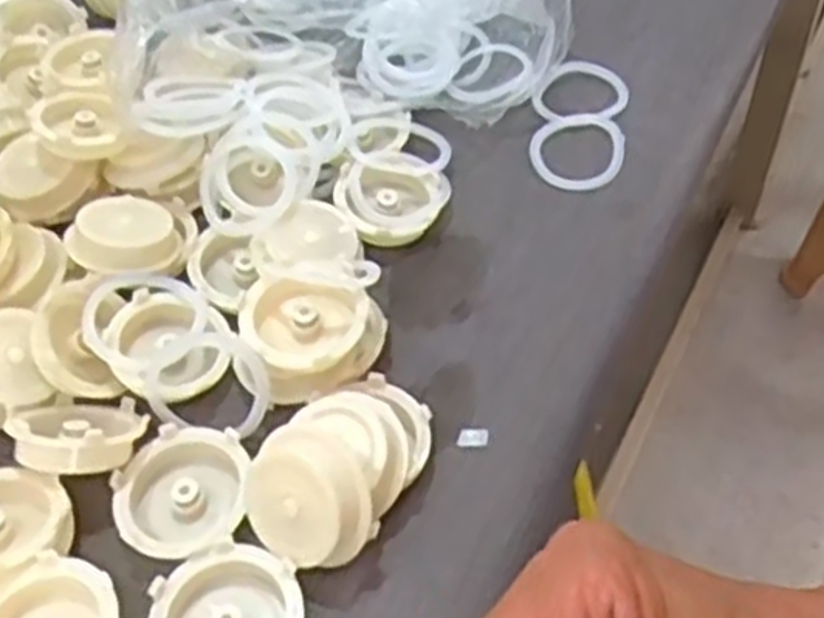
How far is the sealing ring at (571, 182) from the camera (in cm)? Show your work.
Edge pixels: (528, 152), (624, 152)
Actual span ≈ 5.8 cm
Span in the image = 624 - 528 = 96 px
Focal length ≈ 980 px
Depth = focal length · actual span / span in the image = 980 · 5.8 / 96 = 59.2 cm
